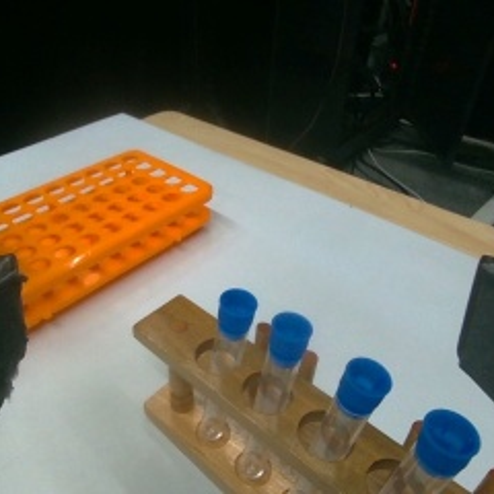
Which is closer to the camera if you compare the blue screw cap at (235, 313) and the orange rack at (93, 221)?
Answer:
The blue screw cap.
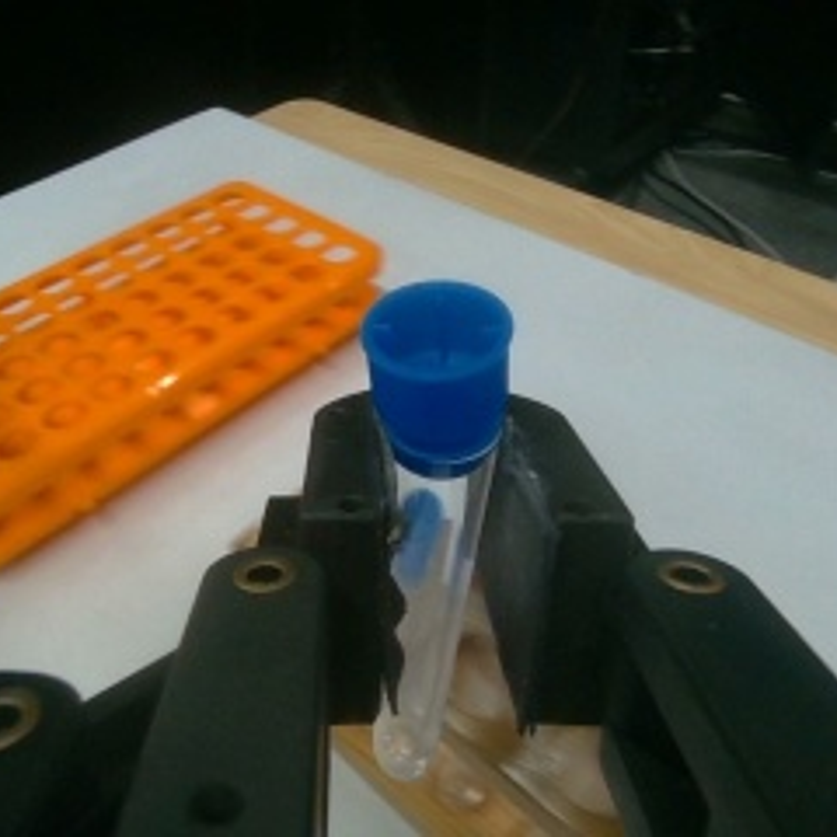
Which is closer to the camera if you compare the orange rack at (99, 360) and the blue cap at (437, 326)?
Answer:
The blue cap.
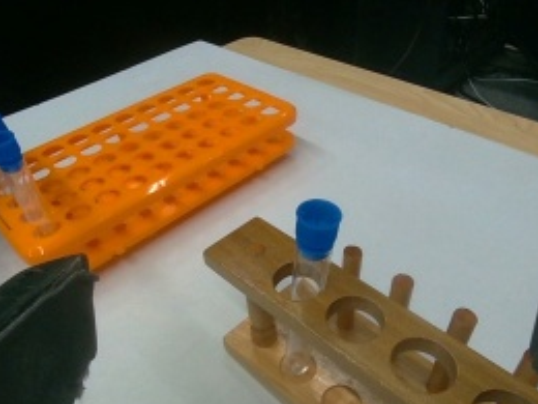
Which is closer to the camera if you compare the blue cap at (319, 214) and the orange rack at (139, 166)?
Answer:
The blue cap.
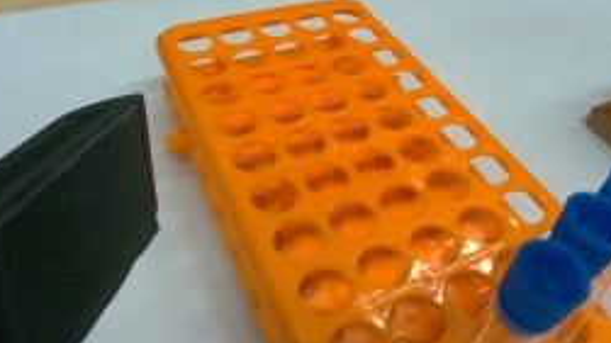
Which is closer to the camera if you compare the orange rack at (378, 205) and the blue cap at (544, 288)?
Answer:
The blue cap.
